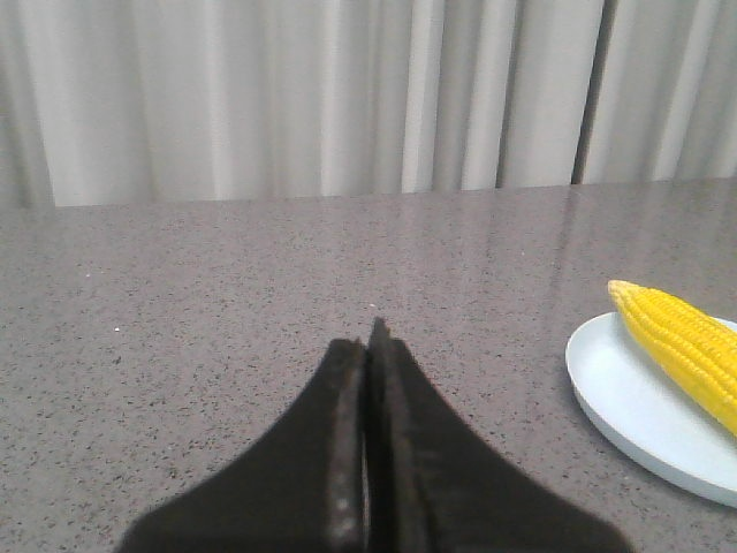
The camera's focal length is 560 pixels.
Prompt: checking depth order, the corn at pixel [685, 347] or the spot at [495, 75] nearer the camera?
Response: the corn at pixel [685, 347]

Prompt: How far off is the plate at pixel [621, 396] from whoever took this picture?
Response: 0.374 metres

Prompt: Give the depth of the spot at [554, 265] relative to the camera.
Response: 0.556 metres

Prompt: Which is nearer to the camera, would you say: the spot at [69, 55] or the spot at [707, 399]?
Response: the spot at [707, 399]

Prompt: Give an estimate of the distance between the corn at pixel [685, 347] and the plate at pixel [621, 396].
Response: 0.051 metres

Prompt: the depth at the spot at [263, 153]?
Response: 0.704 metres

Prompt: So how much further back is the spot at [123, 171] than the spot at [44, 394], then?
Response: 0.308 metres

